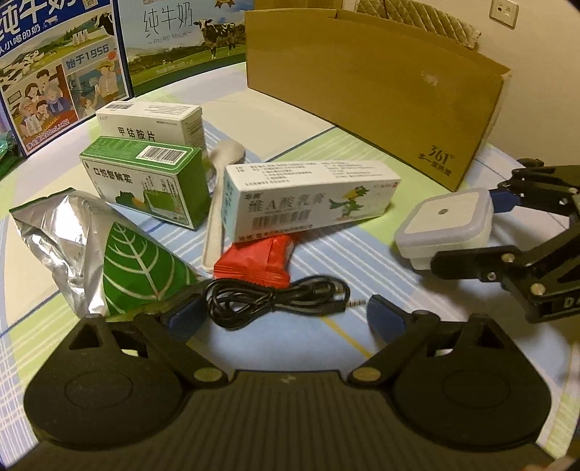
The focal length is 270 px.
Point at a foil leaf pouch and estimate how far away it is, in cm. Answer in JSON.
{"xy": [109, 254], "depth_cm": 12.8}
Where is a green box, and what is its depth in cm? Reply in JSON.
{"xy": [145, 181], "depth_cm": 16.9}
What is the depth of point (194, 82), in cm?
40.4
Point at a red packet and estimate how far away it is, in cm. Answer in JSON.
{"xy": [254, 261], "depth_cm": 15.7}
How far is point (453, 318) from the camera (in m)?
0.152
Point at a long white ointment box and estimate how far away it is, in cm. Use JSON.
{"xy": [312, 196], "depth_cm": 15.6}
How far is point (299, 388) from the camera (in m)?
0.055
